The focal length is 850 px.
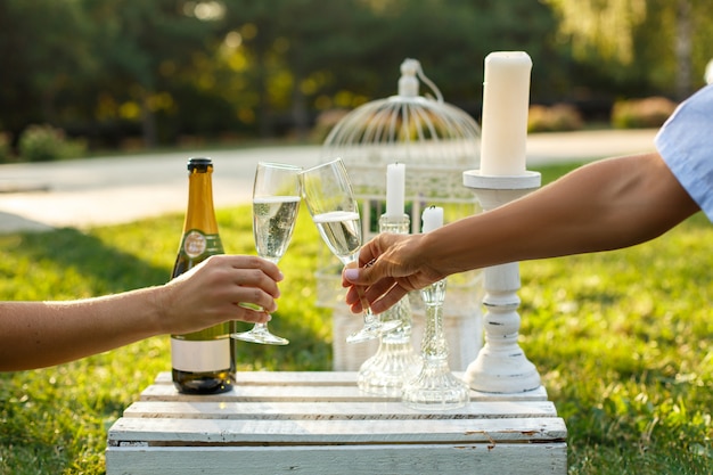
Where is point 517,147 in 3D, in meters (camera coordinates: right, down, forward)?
(0.45, -0.25, 2.38)

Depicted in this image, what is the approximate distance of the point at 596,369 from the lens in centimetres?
351

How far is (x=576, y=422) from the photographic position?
2.89 meters

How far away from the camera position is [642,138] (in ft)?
60.5

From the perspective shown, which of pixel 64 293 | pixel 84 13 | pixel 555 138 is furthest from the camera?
pixel 84 13

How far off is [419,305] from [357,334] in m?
0.87

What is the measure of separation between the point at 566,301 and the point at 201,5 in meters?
26.5

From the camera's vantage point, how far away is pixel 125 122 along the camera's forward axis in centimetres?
2695

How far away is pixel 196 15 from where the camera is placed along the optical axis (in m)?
28.8

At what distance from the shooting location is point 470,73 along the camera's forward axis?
31375 mm

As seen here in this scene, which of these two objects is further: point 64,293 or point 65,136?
point 65,136

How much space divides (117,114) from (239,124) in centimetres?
485

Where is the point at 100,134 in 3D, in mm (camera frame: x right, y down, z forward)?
(-7884, -3160, 26125)

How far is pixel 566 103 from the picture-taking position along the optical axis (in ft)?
100.0

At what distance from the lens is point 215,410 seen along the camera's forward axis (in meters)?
2.13

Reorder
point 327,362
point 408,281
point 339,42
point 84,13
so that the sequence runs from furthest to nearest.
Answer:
point 339,42 > point 84,13 > point 327,362 > point 408,281

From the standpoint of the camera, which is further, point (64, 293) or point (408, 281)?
point (64, 293)

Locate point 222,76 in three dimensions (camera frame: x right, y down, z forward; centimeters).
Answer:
(-459, -551, 2906)

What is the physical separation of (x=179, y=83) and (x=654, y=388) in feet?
88.1

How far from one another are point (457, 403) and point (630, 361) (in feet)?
5.50

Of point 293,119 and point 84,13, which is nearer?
point 84,13

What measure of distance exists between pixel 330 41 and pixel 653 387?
2756 cm

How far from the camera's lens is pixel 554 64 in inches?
1335
